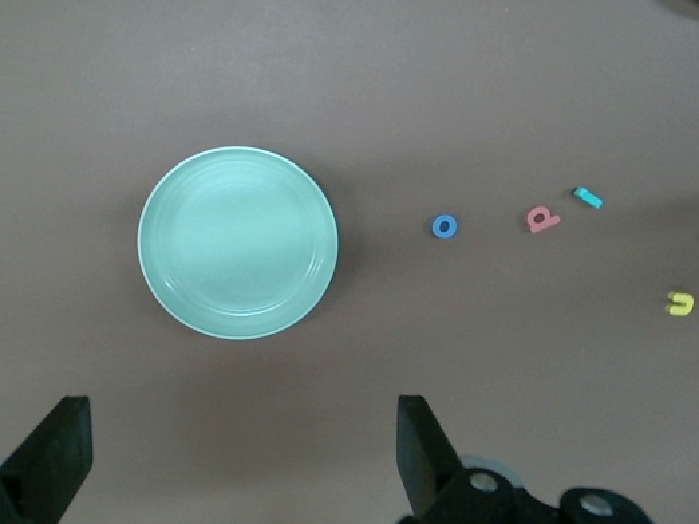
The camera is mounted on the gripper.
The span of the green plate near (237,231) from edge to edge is 7.7 inches.
